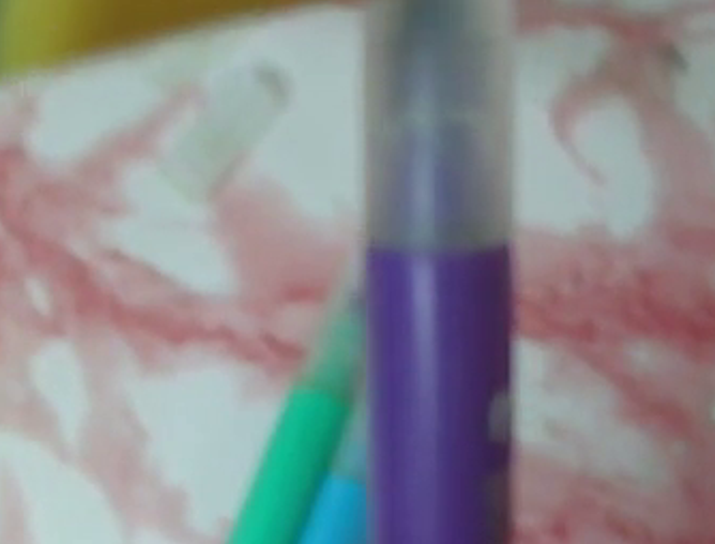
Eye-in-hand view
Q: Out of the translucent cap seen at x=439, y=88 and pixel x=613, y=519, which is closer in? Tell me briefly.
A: Should be the translucent cap seen at x=439, y=88.
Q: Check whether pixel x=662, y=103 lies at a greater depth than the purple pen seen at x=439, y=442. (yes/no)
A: Yes.
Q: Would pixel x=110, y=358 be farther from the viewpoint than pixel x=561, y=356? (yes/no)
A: Yes.
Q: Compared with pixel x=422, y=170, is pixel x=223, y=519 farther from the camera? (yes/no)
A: Yes.
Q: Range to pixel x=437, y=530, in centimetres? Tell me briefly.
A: About 8.2 cm from the camera.
